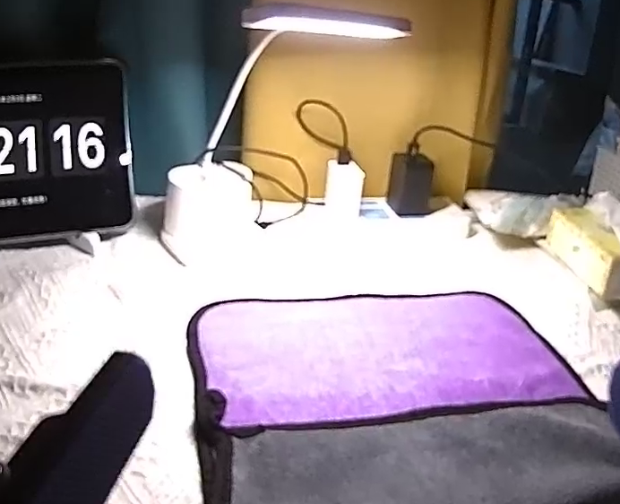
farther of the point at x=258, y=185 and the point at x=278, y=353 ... The point at x=258, y=185
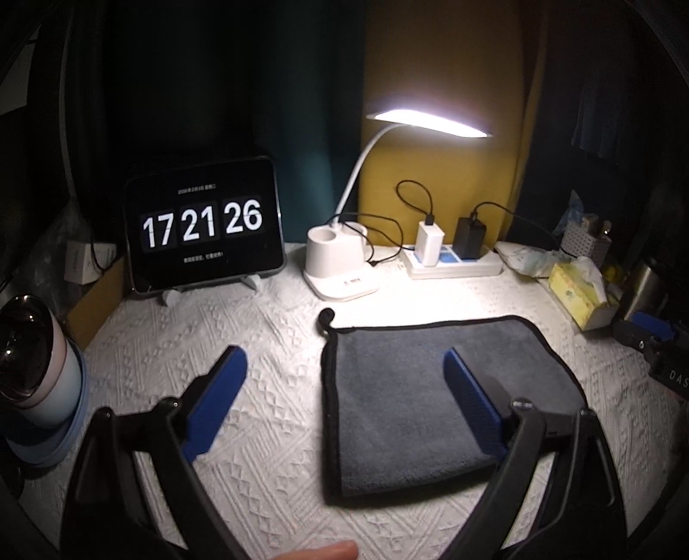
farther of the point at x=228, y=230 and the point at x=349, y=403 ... The point at x=228, y=230
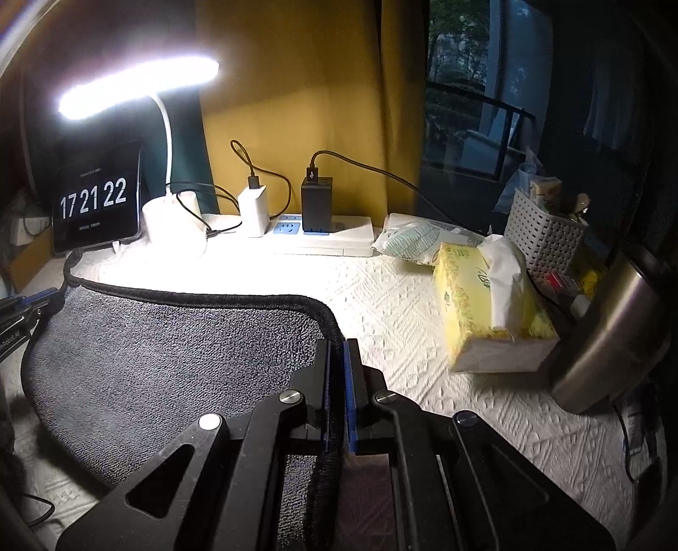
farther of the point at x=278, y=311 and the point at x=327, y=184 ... The point at x=327, y=184
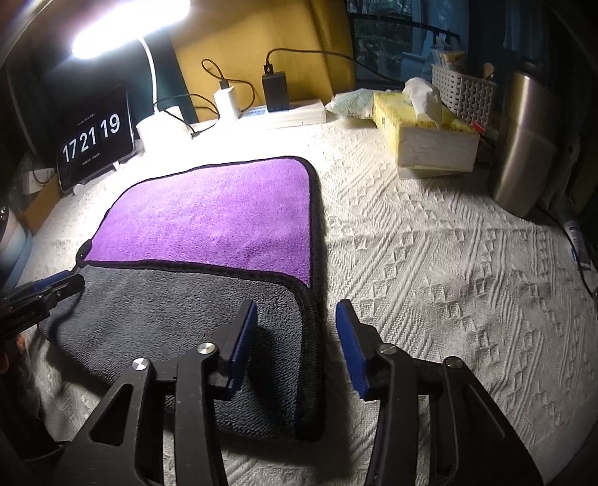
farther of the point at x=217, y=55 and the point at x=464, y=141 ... The point at x=217, y=55
